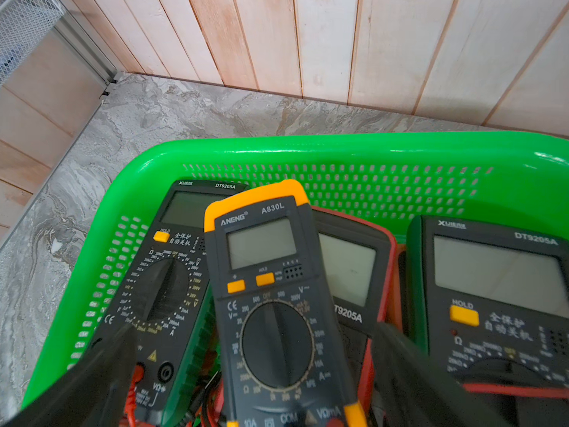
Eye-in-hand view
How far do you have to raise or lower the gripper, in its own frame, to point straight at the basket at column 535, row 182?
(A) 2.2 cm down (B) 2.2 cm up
B

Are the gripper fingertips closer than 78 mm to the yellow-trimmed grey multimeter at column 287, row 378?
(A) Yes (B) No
A

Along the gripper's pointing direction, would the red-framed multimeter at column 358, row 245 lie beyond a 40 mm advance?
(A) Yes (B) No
A

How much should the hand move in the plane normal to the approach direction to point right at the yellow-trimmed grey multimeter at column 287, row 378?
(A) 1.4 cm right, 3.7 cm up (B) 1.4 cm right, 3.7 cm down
B

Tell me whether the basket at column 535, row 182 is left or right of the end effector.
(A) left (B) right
B

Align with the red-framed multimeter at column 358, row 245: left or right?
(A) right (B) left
A

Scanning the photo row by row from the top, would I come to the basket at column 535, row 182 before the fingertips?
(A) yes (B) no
A

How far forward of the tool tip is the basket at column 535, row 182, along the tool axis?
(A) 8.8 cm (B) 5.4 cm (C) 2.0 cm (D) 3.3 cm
A

